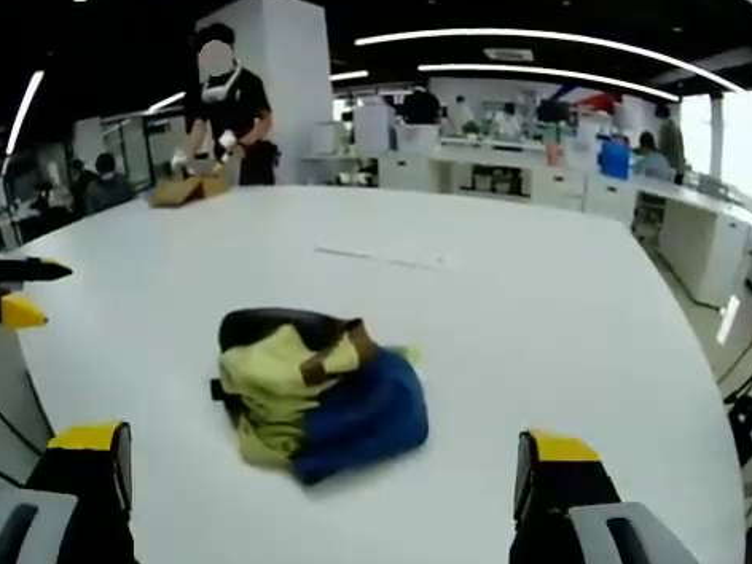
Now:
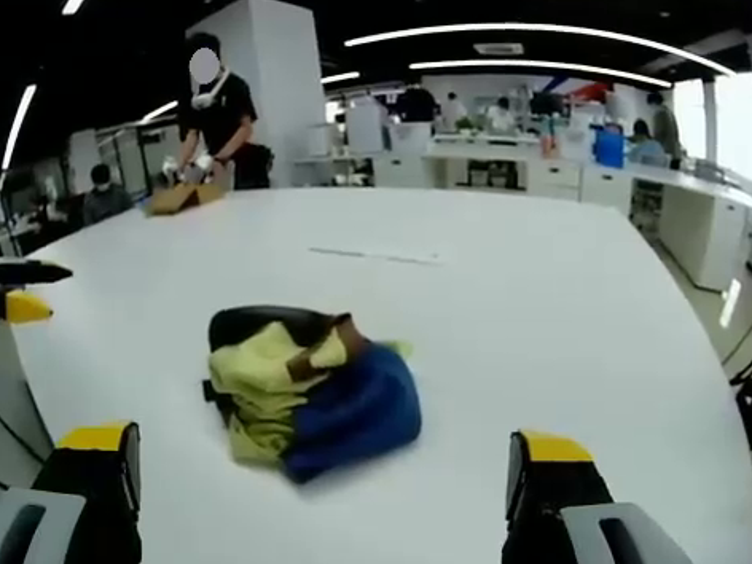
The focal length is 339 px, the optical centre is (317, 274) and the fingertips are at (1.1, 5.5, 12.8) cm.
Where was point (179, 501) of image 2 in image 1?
[186, 500]
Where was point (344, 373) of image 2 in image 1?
[355, 378]
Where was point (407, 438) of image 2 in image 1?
[414, 443]
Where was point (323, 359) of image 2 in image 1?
[336, 364]
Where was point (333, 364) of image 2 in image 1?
[345, 369]
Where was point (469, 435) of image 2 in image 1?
[474, 441]
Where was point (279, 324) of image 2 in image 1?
[291, 327]
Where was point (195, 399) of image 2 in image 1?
[202, 398]
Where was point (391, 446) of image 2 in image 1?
[398, 451]
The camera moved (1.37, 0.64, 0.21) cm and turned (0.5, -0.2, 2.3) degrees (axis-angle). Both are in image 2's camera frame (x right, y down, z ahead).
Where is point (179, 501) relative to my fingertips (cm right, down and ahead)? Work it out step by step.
In image 1: (186, 500)
Lens distortion: too large to triangulate
Estimated depth ≈ 20.9 cm
Right of the camera ≈ -11.1 cm
Down from the camera ≈ 18.1 cm
From the fingertips = (right, down, depth) - fingertips = (-11.1, 18.1, 20.9) - (1.1, 5.5, 12.8) = (-12.2, 12.6, 8.1) cm
Is that point where the fingertips would close? no
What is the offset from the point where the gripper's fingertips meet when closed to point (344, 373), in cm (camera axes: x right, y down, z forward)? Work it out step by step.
In image 1: (355, 378)
Lens distortion: small
Corrected for the turn = (355, 378) rotated by (-0.5, 0.2, -2.3) degrees = (361, 380)
Shift in x = 361 - 344 = 17 px
Pixels from centre = 361 - 317 = 44 px
Depth = (focal length * move right - pixels from centre * move ahead) / shift = (339 * 1.37 - 44 * 0.21) / 17 = (464.43 - 9.24) / 17 = 455.19 / 17 = 26.8 cm
Right of the camera ≈ 2.2 cm
Down from the camera ≈ 8.1 cm
From the fingertips = (right, down, depth) - fingertips = (2.2, 8.1, 26.8) - (1.1, 5.5, 12.8) = (1.1, 2.6, 14.0) cm
Is that point where the fingertips would close? no
